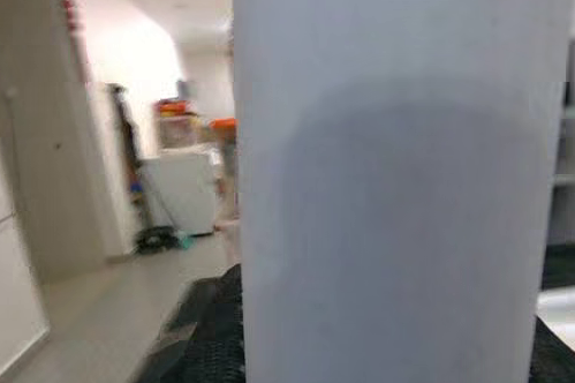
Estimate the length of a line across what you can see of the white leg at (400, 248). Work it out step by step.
Real size ≈ 4.0 cm
Endpoints: (242, 248), (544, 248)
Size in the image = 544 - 242 = 302 px
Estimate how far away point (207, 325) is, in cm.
7.1
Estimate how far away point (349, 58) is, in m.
0.05
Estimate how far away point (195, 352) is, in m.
0.07
